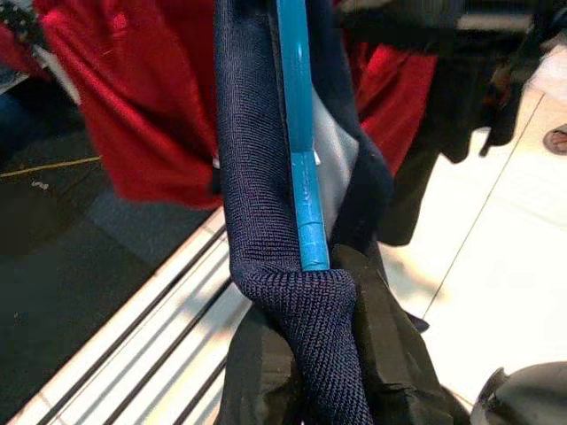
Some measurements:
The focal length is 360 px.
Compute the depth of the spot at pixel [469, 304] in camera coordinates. Roughly 85.4 centimetres.
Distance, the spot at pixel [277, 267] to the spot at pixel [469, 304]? Estimated: 91.4 centimetres.
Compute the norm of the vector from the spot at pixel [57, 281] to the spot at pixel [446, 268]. Estimated: 102.3 centimetres.
